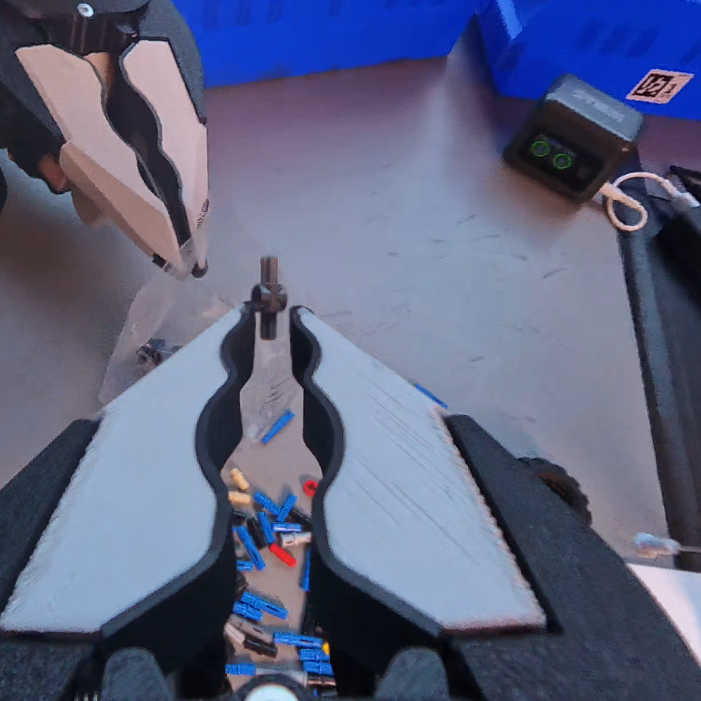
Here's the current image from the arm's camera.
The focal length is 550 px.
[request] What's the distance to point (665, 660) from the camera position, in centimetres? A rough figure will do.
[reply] Its depth is about 6 centimetres.
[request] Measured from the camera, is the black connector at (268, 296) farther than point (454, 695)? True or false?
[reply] True
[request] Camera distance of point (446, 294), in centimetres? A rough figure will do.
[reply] Around 38 centimetres.
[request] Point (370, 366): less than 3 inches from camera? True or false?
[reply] False
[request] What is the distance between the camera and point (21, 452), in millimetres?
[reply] The camera is 259 millimetres from point (21, 452).
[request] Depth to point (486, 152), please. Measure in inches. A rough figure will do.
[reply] 18 inches, roughly.
